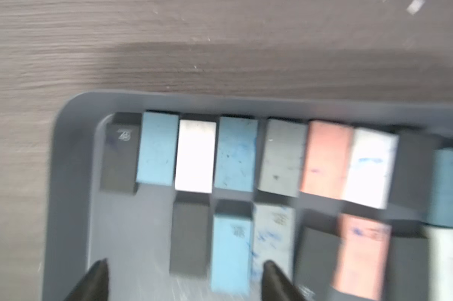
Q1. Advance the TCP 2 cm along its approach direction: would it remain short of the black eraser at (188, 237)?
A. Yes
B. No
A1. A.

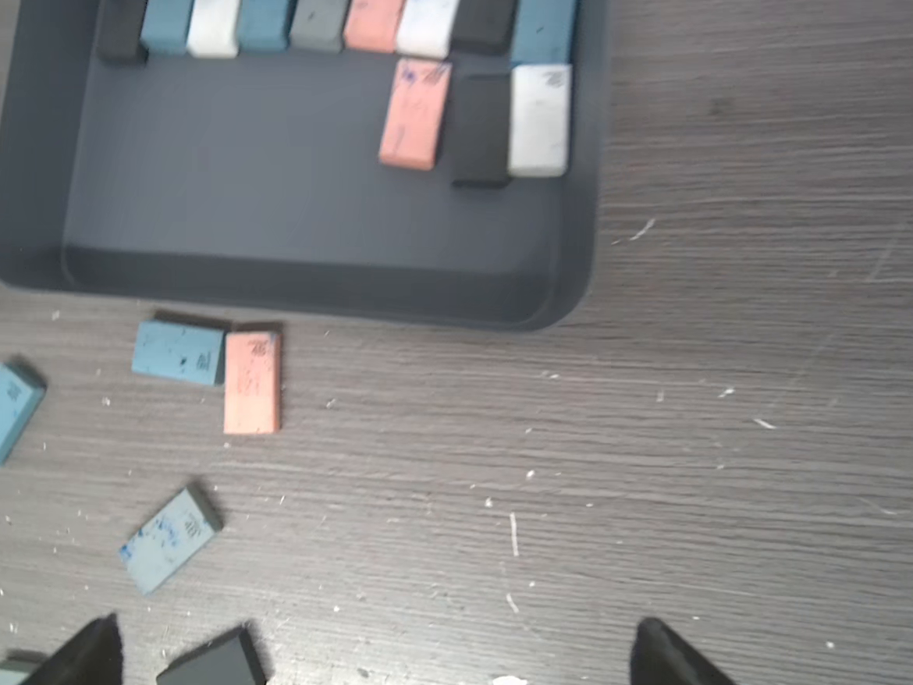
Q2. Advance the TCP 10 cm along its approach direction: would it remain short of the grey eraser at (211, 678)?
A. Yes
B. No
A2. B.

